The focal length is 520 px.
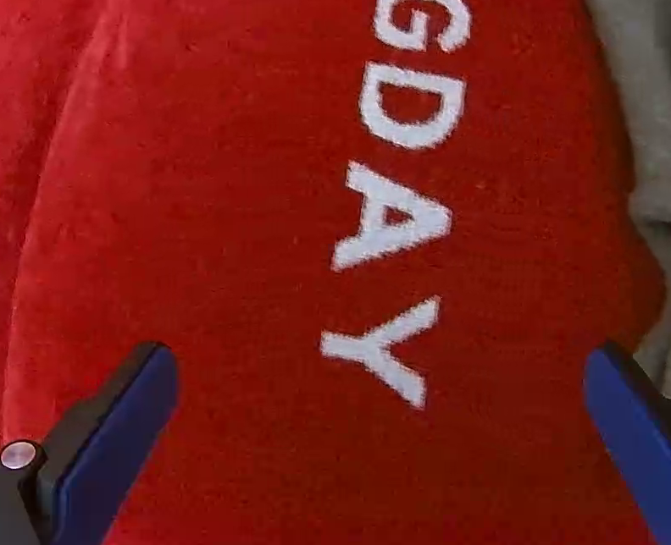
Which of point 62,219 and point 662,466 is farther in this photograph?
point 62,219

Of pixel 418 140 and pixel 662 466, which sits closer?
pixel 662 466

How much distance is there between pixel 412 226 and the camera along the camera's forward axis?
0.18 metres

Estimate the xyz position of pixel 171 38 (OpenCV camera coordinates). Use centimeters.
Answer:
(-6.8, -9.2, 18.8)

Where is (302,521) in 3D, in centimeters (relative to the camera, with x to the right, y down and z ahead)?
(-1.3, 9.1, 17.5)

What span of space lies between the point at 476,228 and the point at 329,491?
10.6 centimetres

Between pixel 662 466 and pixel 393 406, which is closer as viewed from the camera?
pixel 662 466

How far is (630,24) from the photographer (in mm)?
160

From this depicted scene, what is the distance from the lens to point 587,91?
0.575 feet

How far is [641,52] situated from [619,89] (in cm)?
1.7

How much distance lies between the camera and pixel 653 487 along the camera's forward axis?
0.245 ft

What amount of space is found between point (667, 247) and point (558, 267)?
0.04 m

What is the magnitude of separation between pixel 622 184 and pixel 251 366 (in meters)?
0.15

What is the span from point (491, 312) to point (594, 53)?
11.1 cm

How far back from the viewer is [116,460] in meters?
0.09

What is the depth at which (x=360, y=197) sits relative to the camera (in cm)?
17.7

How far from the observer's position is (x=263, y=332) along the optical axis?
0.18 metres

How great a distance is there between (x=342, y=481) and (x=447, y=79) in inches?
5.86

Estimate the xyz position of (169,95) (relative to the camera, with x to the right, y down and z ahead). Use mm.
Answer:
(-65, -66, 186)

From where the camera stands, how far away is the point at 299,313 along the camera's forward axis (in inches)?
6.95

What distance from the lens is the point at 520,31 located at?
0.18 m
